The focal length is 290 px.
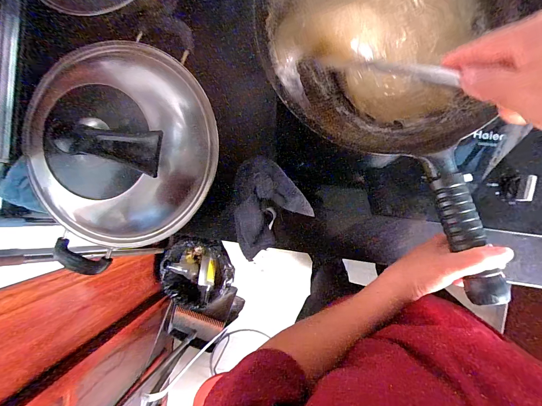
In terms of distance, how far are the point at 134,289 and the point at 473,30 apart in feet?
3.994

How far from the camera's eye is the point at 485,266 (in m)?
0.279

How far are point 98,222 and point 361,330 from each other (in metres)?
0.429

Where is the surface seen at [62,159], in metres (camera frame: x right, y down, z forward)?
(-0.294, -0.062, 0.406)

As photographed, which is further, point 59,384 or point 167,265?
point 167,265

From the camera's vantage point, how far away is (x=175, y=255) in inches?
45.30

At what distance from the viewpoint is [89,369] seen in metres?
0.867

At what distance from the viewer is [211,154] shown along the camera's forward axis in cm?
42.6

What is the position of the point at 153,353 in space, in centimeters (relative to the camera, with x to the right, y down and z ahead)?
(-46.4, 59.8, 113.9)

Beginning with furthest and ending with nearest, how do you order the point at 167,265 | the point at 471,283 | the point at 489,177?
the point at 167,265 > the point at 489,177 > the point at 471,283

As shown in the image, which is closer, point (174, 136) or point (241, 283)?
point (174, 136)

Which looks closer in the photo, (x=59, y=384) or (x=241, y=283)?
(x=59, y=384)

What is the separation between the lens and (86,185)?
422 mm

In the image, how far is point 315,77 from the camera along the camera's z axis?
16.22 inches

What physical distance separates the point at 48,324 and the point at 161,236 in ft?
1.901

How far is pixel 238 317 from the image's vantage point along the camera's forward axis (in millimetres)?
1393

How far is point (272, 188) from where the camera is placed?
48.3 cm

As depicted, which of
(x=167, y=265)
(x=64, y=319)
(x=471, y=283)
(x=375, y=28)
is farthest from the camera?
(x=167, y=265)

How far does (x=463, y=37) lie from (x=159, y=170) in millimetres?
442

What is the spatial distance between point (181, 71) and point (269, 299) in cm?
120.5

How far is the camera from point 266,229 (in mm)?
500

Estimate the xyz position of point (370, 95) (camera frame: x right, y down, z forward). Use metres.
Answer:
(0.137, -0.147, 0.393)

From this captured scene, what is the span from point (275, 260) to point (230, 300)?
276mm
